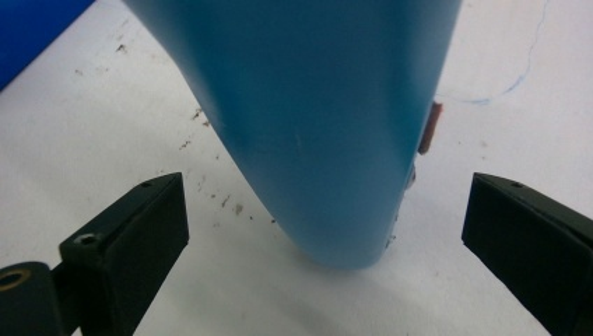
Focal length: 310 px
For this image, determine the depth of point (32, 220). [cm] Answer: 20.2 cm.
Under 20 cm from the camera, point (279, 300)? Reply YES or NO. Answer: YES.
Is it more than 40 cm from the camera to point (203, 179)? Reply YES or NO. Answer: NO.
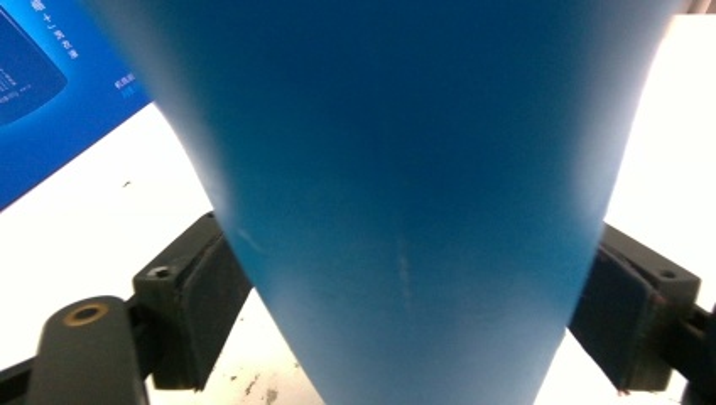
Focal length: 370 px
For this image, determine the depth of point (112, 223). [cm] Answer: 23.3 cm.
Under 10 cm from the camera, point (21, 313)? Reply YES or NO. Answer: NO.
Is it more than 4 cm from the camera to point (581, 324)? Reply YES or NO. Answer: YES.
